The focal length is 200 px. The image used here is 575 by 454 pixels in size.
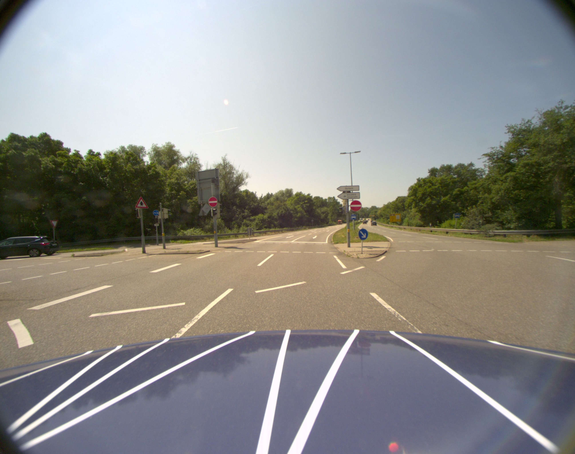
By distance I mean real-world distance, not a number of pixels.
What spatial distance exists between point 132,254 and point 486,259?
19880 mm

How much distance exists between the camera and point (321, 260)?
9682mm

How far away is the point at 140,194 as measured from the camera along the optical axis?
86.2 feet

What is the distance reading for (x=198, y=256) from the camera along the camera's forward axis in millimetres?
11266

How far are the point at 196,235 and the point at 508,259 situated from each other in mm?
26187

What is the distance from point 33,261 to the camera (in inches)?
508

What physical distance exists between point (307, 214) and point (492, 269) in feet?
230

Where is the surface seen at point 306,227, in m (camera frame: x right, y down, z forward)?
(5.43, -0.60, 61.78)

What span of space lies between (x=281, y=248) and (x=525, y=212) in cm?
2079

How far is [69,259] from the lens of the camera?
13.0 m

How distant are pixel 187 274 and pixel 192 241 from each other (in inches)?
704

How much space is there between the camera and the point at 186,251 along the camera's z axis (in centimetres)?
1389

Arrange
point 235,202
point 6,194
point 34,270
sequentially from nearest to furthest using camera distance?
point 34,270
point 6,194
point 235,202

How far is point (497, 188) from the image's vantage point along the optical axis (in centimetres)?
1828

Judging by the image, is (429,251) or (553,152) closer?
(429,251)

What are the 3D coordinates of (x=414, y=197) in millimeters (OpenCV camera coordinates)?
(21686, -5407, 34816)

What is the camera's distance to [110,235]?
2403 cm

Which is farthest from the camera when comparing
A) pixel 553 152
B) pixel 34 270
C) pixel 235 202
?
pixel 235 202

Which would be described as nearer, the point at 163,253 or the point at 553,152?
the point at 163,253

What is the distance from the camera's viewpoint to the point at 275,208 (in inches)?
2186

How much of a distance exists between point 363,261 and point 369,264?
64 cm

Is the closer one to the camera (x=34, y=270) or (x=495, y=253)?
(x=34, y=270)

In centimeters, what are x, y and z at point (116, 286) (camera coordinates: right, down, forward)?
(-498, 164, 585)
